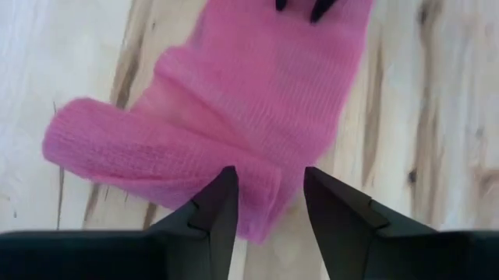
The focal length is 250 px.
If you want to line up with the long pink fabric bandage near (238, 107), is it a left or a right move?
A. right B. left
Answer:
B
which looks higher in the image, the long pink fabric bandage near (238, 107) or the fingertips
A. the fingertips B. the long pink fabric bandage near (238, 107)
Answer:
B
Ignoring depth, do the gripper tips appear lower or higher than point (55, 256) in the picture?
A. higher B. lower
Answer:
A
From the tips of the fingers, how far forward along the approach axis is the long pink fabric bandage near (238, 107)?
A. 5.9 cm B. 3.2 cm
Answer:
B
